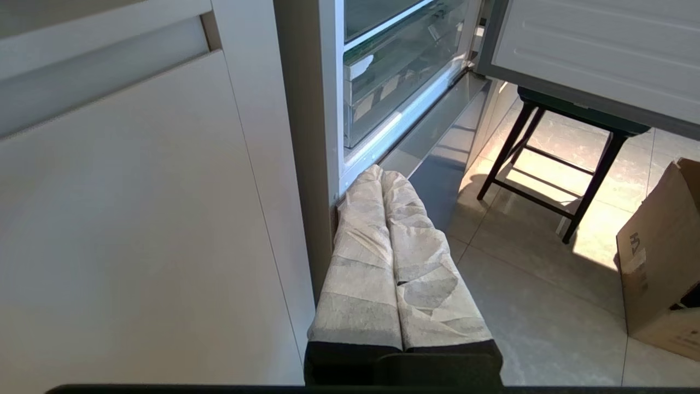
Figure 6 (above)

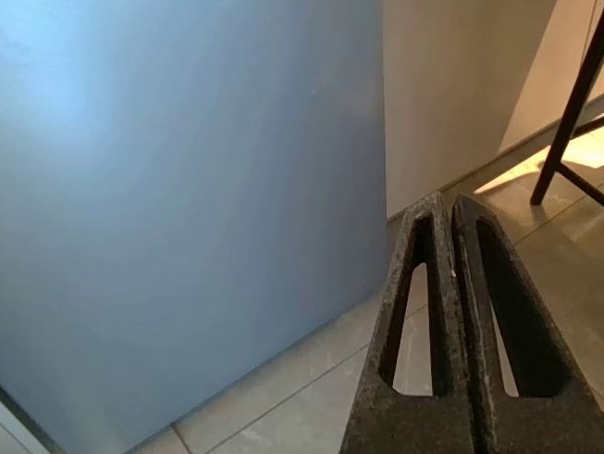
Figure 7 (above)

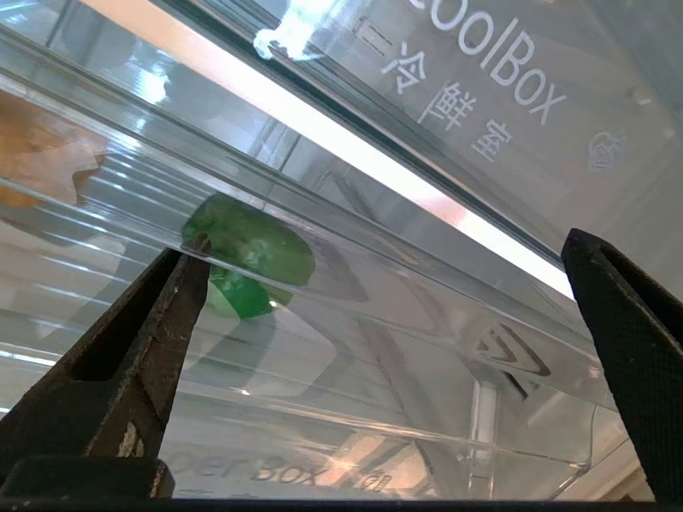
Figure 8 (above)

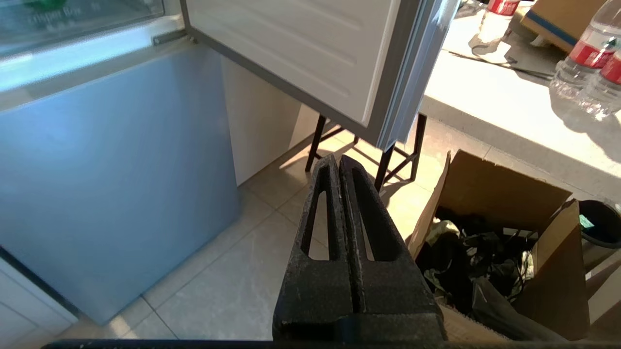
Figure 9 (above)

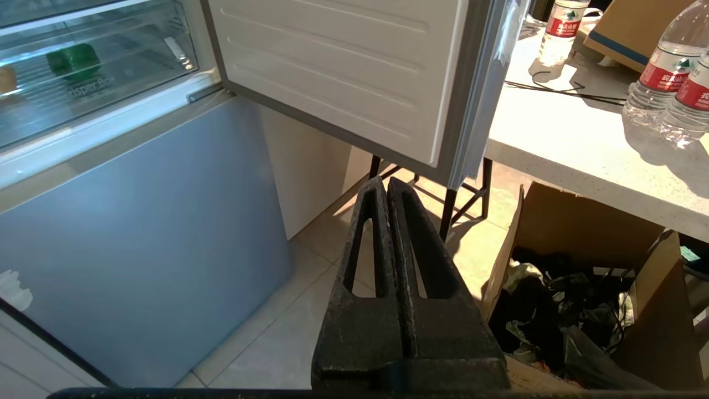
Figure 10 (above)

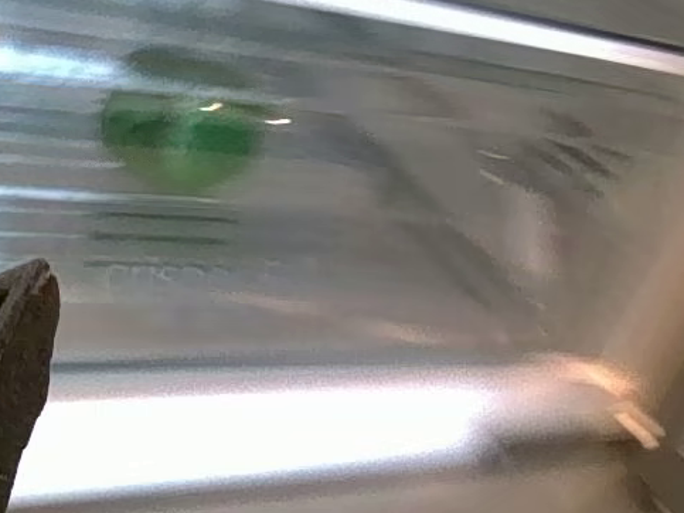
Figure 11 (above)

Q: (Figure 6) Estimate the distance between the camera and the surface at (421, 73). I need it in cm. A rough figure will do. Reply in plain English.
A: The estimated depth of the surface at (421, 73) from the camera is 68 centimeters.
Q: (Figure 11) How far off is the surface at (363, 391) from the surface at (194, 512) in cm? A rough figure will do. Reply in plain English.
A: The surface at (363, 391) lies at a distance from the surface at (194, 512) of about 10 centimeters.
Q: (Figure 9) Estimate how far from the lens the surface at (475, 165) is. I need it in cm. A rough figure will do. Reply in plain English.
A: From the lens, the surface at (475, 165) is about 116 centimeters away.
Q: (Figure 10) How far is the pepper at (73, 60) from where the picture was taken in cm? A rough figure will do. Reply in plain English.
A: The pepper at (73, 60) appears at a camera distance of 62 centimeters.
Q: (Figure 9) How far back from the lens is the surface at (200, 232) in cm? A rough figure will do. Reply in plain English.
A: Relative to the camera, the surface at (200, 232) sits at a depth of 117 centimeters.
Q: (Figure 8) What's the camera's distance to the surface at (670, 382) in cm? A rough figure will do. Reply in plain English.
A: The range from the camera to the surface at (670, 382) is 8 centimeters.
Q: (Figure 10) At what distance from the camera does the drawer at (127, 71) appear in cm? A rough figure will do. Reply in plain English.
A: The drawer at (127, 71) is at a depth of 70 centimeters.
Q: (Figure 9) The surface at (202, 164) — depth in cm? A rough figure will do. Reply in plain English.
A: The range from the camera to the surface at (202, 164) is 99 centimeters.
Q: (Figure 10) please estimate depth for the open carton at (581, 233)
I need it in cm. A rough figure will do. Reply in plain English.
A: The depth at the open carton at (581, 233) is 117 centimeters.
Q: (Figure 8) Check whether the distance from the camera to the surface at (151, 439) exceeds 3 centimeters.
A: Yes
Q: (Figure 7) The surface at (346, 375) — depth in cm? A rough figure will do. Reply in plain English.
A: From the lens, the surface at (346, 375) is about 106 centimeters away.
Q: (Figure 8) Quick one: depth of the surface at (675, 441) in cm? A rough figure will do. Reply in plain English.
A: The depth of the surface at (675, 441) is 8 centimeters.
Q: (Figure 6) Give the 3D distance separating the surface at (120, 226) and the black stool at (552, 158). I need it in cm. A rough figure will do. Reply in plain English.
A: The Euclidean distance from the surface at (120, 226) to the black stool at (552, 158) measures 180 centimeters.
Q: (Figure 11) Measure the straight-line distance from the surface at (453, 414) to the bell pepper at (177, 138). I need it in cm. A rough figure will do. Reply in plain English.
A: The distance from the surface at (453, 414) to the bell pepper at (177, 138) is 22 centimeters.
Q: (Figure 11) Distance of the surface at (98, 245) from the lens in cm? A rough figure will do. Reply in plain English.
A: Along the camera's viewing axis, the surface at (98, 245) is 35 centimeters out.
